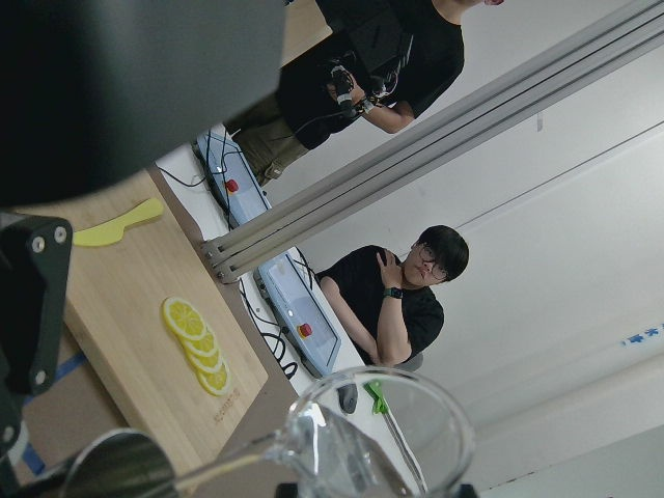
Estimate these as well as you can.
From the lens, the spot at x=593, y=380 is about 2.34 m away.
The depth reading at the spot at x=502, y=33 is 2.35 m.
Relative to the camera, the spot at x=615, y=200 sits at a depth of 2.39 m.
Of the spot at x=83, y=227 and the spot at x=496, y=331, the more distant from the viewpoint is the spot at x=496, y=331.
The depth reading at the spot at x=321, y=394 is 0.12 m.
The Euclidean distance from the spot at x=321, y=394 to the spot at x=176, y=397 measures 0.40 m.
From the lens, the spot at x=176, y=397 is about 0.47 m away.
